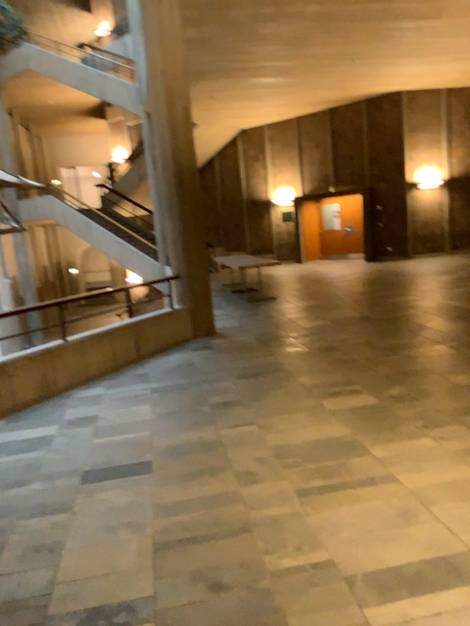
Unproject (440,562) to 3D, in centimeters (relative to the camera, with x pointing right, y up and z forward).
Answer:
(89, -109, 225)

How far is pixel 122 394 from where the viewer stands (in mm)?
4988

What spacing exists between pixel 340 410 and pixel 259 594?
2036 millimetres

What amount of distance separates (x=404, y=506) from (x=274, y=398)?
1.82m

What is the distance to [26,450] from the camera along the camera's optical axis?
384 cm

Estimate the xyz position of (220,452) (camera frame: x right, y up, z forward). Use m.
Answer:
(-0.11, -0.96, 3.51)

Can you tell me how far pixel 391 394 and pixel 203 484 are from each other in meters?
1.91

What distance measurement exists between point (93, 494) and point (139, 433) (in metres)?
0.90

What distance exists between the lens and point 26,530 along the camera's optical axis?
9.14ft

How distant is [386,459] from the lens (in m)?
3.19

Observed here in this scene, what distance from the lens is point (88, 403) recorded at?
4.82 meters

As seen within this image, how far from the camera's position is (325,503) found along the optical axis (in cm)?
277

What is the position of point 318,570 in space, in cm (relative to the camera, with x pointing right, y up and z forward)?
(36, -113, 227)

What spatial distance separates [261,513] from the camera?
273cm

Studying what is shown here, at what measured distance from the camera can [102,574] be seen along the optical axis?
2.38 meters

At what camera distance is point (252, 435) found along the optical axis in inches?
147

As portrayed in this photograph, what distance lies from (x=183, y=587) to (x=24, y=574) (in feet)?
2.59
